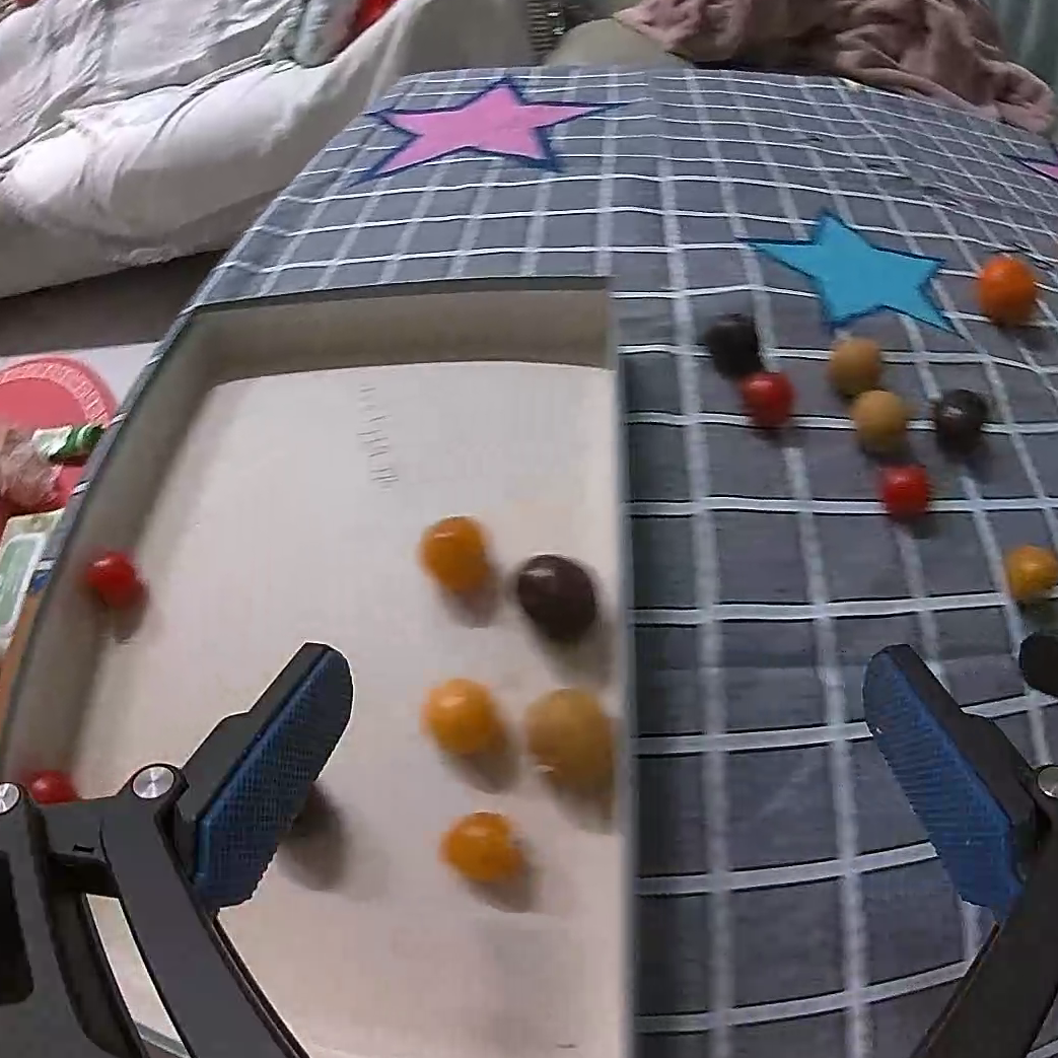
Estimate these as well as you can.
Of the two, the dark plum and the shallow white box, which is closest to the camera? dark plum
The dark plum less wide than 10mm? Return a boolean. False
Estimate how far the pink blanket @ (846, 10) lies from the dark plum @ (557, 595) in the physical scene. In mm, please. 1037
